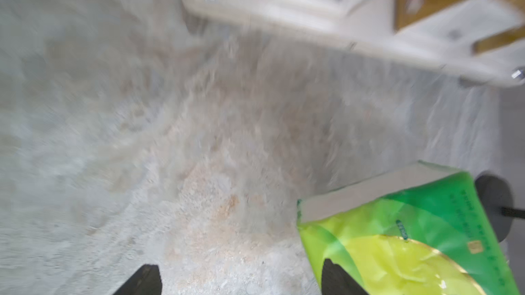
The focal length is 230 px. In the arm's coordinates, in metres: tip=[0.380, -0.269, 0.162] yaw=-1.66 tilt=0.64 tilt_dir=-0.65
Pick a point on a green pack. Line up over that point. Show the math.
Green pack: at (412, 240)
Going straight down, the gripper lands at: (190, 202)
Gap right in the image ≈ 0.102 m
Gap up in the image ≈ -0.001 m
Image right, in the arm's axes = (cos(yaw), sin(yaw)) = (cos(-1.66), sin(-1.66)) = (-0.089, -0.996)
Image up, in the arm's axes = (-sin(yaw), cos(yaw)) = (0.996, -0.089)
Move = gap right × image right + gap up × image up = 0.102 × (-0.089, -0.996) + (-0.001) × (0.996, -0.089) = (-0.010, -0.102) m
New position = tip + move = (0.380, -0.269) + (-0.010, -0.102) = (0.370, -0.371) m
Length of the move = √((-0.010)² + (-0.102)²) = 0.102 m
Already lined up (within 0.02 m)? 0.102 ≥ 0.02, so no
